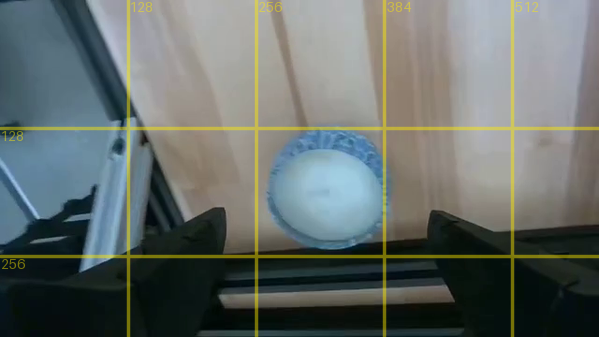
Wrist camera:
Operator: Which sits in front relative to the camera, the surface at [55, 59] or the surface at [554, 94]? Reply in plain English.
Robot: Comparing the surface at [55, 59] with the surface at [554, 94], the nearer to the camera is the surface at [554, 94].
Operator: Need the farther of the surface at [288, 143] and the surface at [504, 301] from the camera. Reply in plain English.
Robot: Of the surface at [288, 143] and the surface at [504, 301], the camera is farther from the surface at [288, 143].
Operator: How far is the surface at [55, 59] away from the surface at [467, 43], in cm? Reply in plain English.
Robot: The vector from the surface at [55, 59] to the surface at [467, 43] has a length of 22.3 cm.
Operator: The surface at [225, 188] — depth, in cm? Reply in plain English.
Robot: Measured from the camera, the surface at [225, 188] is 19.1 cm away.
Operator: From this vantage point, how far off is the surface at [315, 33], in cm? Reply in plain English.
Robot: In this image, the depth of the surface at [315, 33] is roughly 14.4 cm.
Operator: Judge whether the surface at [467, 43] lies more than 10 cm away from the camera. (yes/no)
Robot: yes
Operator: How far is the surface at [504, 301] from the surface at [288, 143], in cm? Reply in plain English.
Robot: The actual distance between the surface at [504, 301] and the surface at [288, 143] is close to 11.6 cm.
